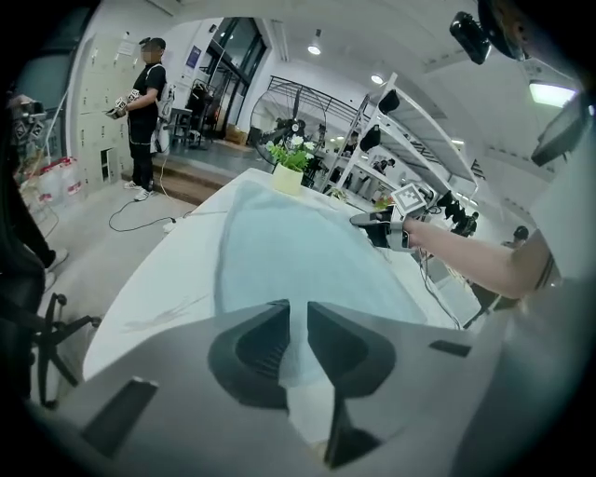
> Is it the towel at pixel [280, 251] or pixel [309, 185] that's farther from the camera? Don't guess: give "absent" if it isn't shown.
The farther one is pixel [309, 185].
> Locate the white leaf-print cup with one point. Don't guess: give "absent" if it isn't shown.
absent
